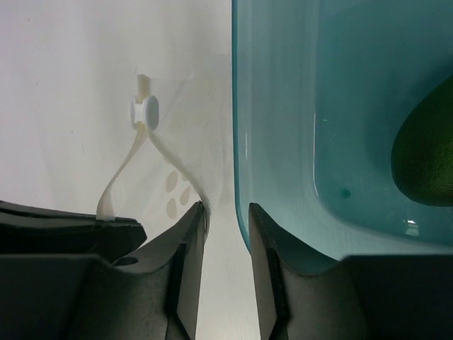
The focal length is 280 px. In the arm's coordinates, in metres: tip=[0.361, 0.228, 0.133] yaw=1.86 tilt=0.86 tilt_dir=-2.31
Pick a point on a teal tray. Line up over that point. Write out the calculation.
Teal tray: at (330, 74)
Where the gripper would land: (296, 174)
Error right in the picture ≈ 0.027 m
Error up in the picture ≈ 0.084 m
Picture right, in the arm's axes = (cos(yaw), sin(yaw)) = (cos(1.86), sin(1.86)) = (-0.285, 0.958)
Picture up, in the arm's axes = (-sin(yaw), cos(yaw)) = (-0.958, -0.285)
Move = error right × picture right + error up × picture up = 0.027 × (-0.285, 0.958) + 0.084 × (-0.958, -0.285) = (-0.088, 0.002) m
Target = tip + move = (0.361, 0.228) + (-0.088, 0.002) = (0.273, 0.230) m
Distance to move = √((-0.088)² + 0.002²) = 0.088 m
Lined up already (within 0.02 m)? 0.088 ≥ 0.02, so no
